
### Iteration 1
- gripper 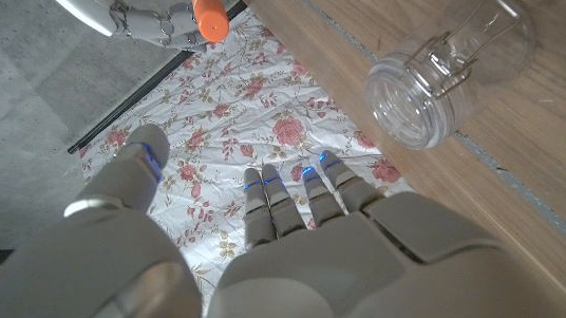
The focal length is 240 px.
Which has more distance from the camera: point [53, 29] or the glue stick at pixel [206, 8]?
Point [53, 29].

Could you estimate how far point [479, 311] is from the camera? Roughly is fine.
About 0.04 metres.

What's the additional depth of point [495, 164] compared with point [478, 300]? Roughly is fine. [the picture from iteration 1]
About 0.21 metres.


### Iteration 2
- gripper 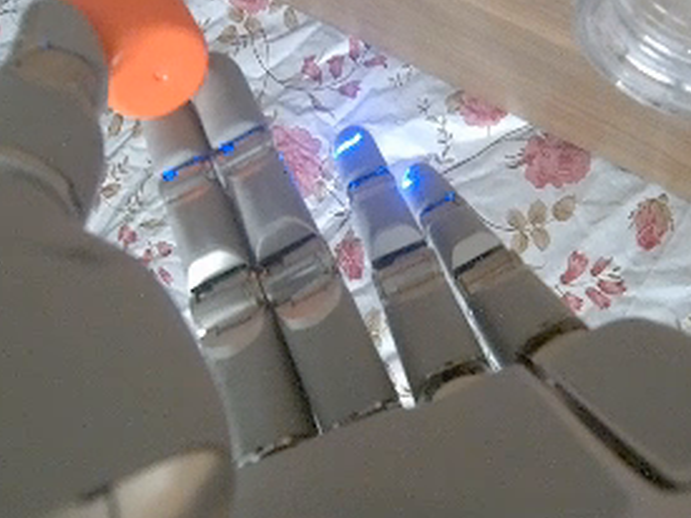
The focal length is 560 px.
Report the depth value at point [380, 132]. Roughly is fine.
About 0.57 metres.

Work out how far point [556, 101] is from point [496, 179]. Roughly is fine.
About 0.10 metres.

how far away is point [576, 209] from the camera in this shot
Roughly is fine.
About 0.51 metres.

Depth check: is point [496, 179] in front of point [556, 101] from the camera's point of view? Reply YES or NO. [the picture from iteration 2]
NO.

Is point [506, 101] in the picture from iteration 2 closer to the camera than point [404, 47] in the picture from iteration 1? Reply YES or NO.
NO.


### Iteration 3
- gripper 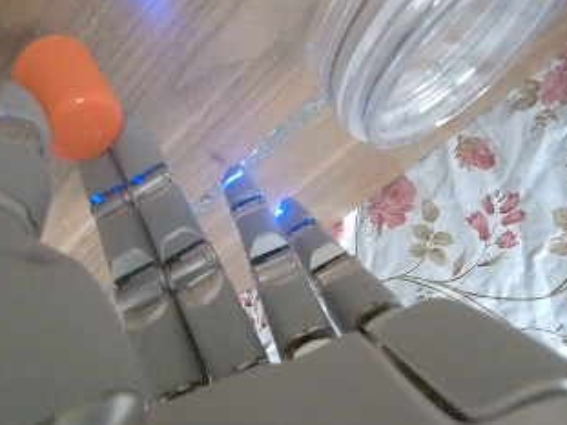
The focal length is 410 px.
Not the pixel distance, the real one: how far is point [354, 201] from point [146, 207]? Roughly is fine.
About 0.41 metres.

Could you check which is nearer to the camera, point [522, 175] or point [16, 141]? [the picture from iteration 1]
Point [522, 175].


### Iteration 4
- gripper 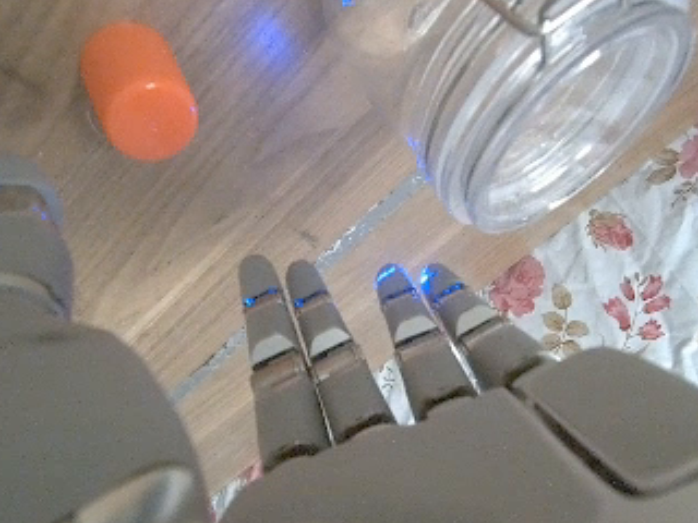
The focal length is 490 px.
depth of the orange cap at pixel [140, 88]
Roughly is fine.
About 0.14 metres.

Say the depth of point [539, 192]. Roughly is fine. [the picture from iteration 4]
About 0.15 metres.

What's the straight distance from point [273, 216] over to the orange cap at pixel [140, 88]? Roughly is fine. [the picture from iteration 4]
About 0.11 metres.

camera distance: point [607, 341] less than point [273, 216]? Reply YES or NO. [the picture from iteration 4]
NO.

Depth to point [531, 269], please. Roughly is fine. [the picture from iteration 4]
About 0.50 metres.

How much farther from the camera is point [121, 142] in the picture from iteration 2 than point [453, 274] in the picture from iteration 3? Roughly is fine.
0.19 metres.

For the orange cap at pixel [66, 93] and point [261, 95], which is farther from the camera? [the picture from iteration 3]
Point [261, 95].

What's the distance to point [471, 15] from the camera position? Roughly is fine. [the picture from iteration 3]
About 0.12 metres.

